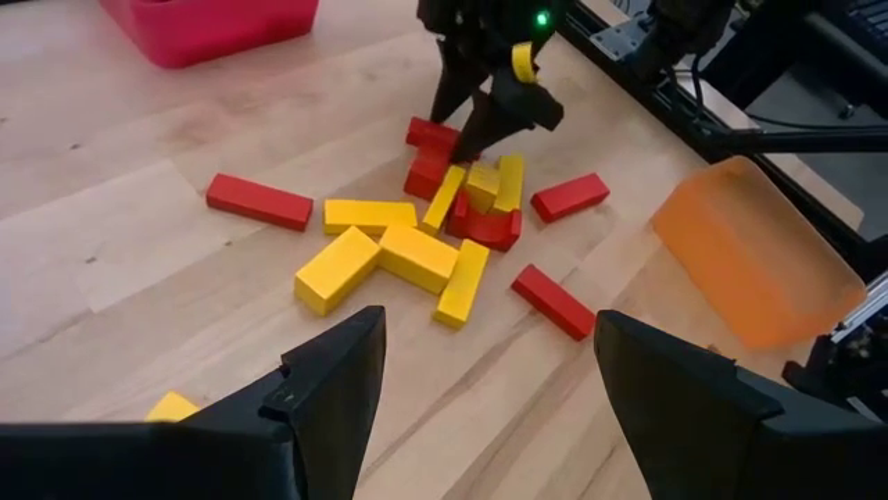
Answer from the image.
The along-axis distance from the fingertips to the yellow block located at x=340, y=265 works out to 0.205 metres.
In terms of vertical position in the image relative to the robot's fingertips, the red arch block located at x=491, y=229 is further up.
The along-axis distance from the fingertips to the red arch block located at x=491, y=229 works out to 0.292 metres.
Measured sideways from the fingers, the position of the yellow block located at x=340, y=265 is 0.088 metres to the left.
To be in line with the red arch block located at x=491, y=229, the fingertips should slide 0.028 metres to the right.
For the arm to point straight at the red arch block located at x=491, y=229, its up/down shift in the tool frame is 0.062 metres down.
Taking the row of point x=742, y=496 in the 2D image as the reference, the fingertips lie above it.
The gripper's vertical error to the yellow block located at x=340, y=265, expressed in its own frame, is 0.063 metres down.
